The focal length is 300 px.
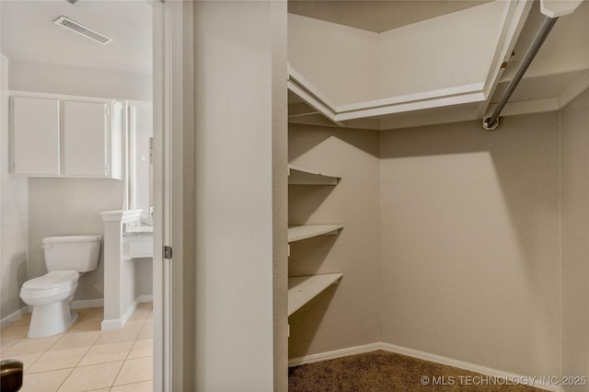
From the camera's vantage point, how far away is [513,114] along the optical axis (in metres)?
1.86

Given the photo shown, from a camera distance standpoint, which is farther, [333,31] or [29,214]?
[29,214]

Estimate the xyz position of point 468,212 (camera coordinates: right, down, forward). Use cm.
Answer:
(121, 11, 206)

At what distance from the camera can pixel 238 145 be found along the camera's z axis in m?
1.30

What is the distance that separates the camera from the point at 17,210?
2928mm

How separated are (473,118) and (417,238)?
0.91 meters

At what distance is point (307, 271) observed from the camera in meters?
2.19

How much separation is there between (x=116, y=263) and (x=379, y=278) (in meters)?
2.37

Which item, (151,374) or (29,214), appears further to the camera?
(29,214)

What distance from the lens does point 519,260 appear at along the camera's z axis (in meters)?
1.91

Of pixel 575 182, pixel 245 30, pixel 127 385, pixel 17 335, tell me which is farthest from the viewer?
pixel 17 335

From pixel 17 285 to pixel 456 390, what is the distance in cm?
386

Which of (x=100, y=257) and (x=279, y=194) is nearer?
(x=279, y=194)

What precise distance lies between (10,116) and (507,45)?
13.0ft

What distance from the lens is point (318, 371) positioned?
6.60ft

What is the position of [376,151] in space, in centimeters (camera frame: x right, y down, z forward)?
(65, -35, 234)

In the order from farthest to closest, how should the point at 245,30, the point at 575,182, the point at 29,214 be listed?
the point at 29,214 > the point at 575,182 > the point at 245,30

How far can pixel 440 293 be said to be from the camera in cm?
213

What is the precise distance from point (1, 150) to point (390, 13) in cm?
362

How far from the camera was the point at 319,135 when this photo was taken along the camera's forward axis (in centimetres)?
218

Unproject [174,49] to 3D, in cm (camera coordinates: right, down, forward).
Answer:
(-52, -64, 129)

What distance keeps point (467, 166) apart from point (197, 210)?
1807 mm

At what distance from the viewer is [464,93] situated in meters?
1.65
